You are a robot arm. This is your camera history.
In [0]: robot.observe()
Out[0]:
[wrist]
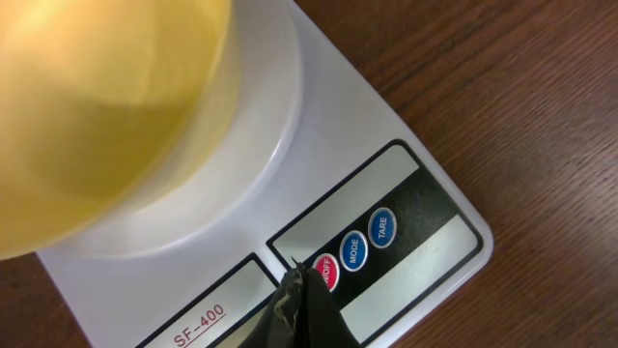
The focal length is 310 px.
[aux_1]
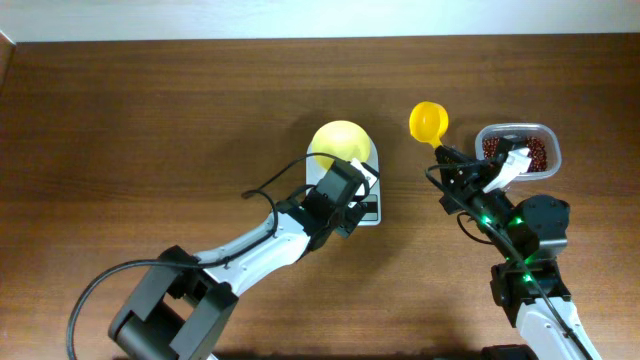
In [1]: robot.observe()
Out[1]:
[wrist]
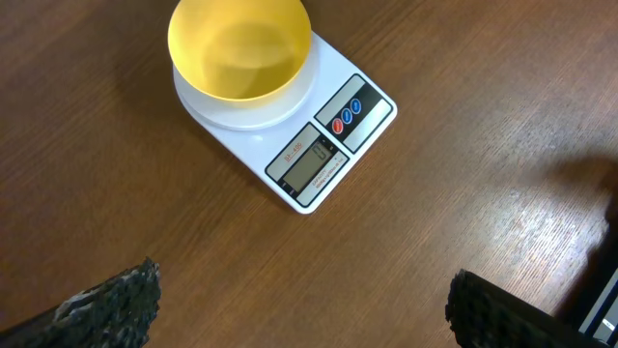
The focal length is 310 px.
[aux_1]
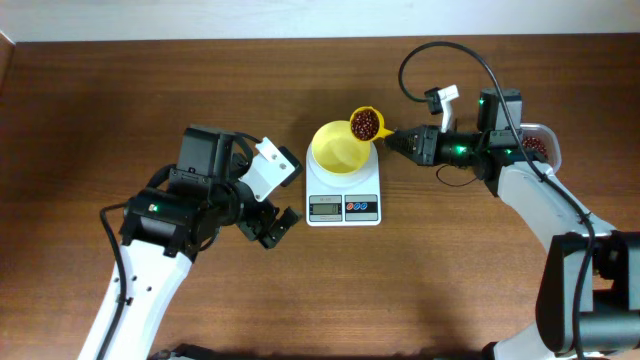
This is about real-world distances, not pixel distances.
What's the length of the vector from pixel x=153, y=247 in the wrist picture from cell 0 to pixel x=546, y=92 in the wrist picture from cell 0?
About 18.4 cm, straight-line.
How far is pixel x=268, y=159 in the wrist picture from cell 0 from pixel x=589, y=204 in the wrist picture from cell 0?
About 14.1 cm apart.
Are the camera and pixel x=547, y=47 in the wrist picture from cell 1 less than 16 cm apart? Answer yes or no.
no
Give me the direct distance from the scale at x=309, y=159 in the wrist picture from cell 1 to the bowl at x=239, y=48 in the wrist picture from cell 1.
My estimate is 12.7 cm.
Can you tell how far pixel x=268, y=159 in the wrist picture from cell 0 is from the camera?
I'd estimate 11.6 cm.
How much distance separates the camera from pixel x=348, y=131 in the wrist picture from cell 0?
The depth is 12.8 cm.
